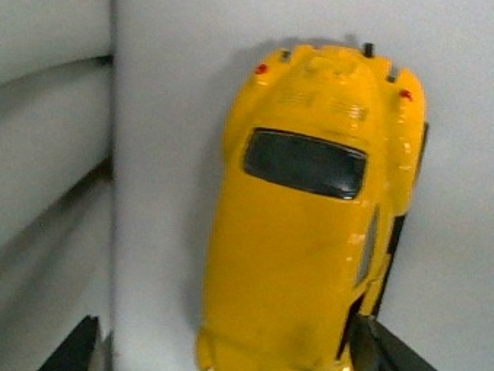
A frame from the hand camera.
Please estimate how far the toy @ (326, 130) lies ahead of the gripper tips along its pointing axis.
32 millimeters
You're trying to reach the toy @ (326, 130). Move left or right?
right
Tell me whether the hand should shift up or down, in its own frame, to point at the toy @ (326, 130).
up
